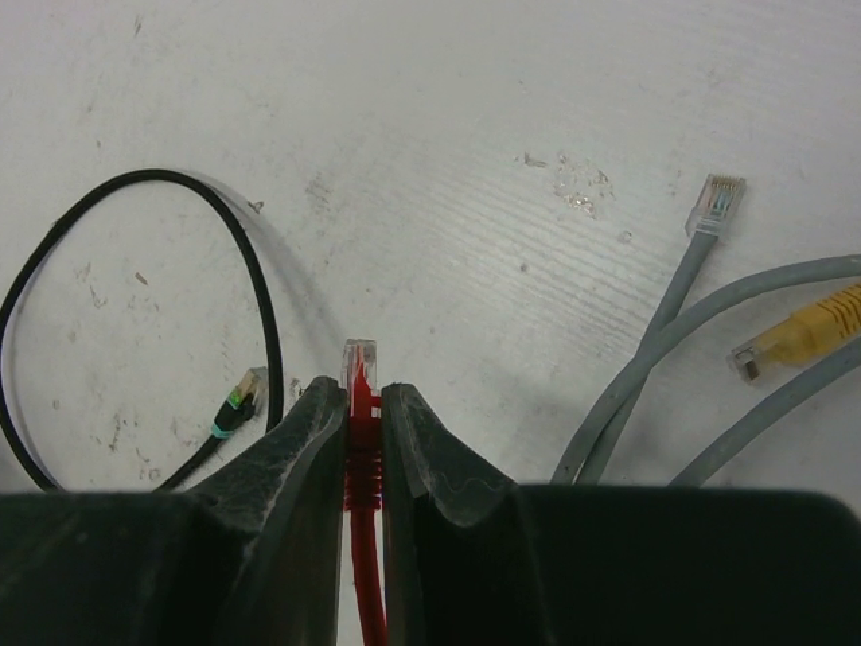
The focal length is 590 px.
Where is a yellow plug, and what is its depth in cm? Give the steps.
Location: (829, 322)
Edge pixels: (821, 301), (841, 345)
Size in the image = √((841 - 821)² + (345 - 301)²) = 48 px
True size ≈ 1.5 cm
Depth = focal length × true size / size in the image = 590 × 1.5 / 48 = 18.4 cm
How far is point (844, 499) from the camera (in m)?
0.178
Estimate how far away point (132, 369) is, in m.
0.342
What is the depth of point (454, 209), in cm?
24.7
